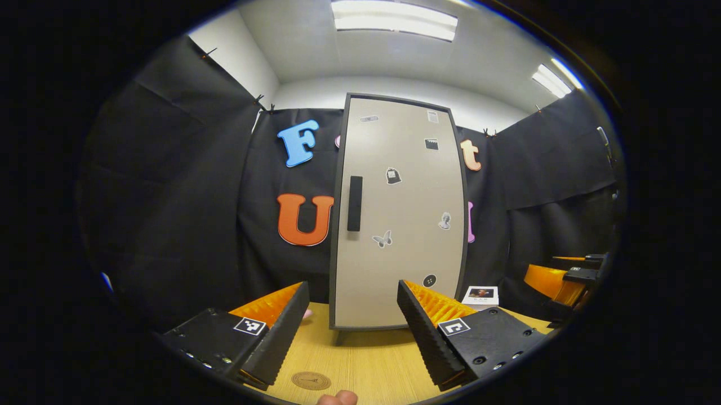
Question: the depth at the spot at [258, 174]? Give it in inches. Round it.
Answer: 34

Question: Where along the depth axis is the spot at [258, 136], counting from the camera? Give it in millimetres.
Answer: 910

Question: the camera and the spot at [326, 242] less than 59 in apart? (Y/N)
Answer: Y

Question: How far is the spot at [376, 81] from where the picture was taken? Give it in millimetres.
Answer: 1394

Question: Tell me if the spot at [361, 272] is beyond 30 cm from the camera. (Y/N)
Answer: Y

